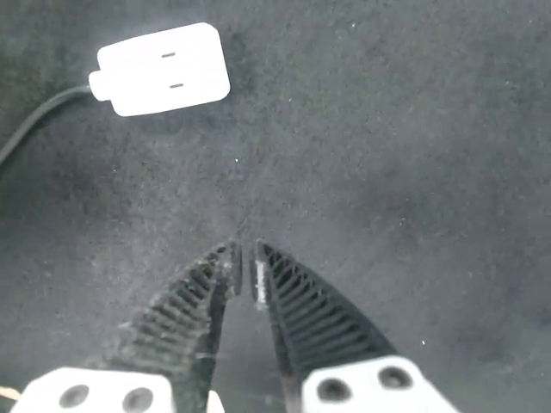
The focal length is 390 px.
- How much distance separates the camera from the loose socket at (162, 70)? (in cm) Roughly is fine. Answer in a sentence.
- Looking through the camera, the loose socket at (162, 70) is about 16 cm away.
- Along the viewing direction, how far away is point (357, 116)? (in cm) Roughly is fine. Tell me briefly.
- The range from the camera to point (357, 116) is 19 cm.
- What is the distance between the camera and point (345, 144)? (in cm) Roughly is fine. Tell me briefly.
- From the lens, point (345, 144) is about 19 cm away.
- Which of point (358, 103) and point (151, 391) is at the front, depth-wise? Answer in a sentence.
- Between point (151, 391) and point (358, 103), the nearer to the camera turns out to be point (151, 391).
- distance camera point (221, 179)
(in cm) Roughly is fine. Tell me briefly.
- The picture puts point (221, 179) at a depth of 19 cm.
- Distance of point (252, 329) from the lens? (in cm) Roughly is fine. Answer in a sentence.
- The distance from the camera to point (252, 329) comes out to 22 cm.
- depth from camera for point (373, 21)
(in cm) Roughly is fine. Answer in a sentence.
- Relative to the camera, point (373, 21) sits at a depth of 18 cm.
